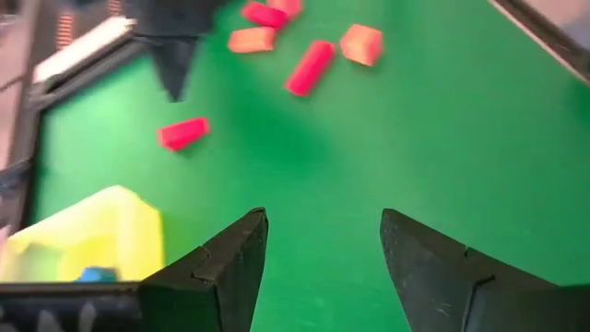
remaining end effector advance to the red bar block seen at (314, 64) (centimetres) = 31
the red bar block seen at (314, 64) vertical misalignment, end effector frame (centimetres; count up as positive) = 5
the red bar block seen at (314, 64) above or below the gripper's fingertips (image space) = above
